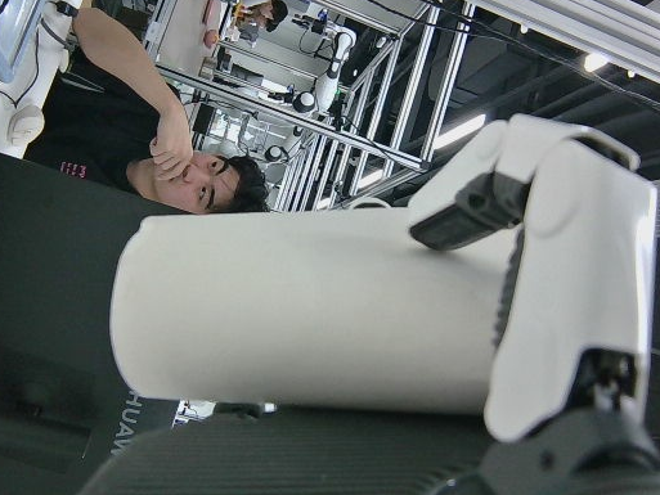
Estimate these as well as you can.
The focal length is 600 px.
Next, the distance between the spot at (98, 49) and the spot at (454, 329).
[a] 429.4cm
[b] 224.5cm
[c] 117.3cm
c
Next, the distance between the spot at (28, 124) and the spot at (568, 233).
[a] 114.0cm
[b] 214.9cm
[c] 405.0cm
a
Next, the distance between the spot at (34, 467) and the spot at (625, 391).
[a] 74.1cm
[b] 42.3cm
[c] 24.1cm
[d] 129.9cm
a
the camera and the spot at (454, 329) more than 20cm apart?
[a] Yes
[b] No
b
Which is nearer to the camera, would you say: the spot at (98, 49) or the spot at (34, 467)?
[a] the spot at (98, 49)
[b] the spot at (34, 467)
b
